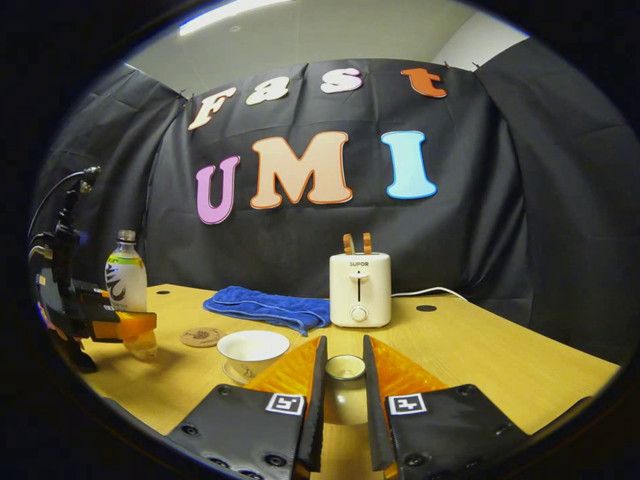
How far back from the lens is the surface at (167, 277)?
About 87.2 centimetres.
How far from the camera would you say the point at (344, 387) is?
The depth is 9.5 centimetres.
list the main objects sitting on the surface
toaster, blue towel, bowl, cup, bottle, round coaster
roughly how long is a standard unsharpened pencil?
about 19 cm
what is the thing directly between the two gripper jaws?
a small cup
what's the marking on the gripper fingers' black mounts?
Each one has a square black-and-white fiducial-style tag on it.
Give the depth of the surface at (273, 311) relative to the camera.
46.8 centimetres.
